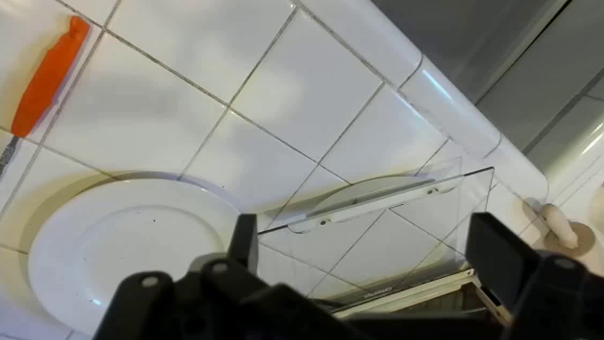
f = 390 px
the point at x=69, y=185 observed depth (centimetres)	34.1
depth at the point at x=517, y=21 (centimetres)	69.6
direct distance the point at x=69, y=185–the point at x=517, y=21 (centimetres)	73.0
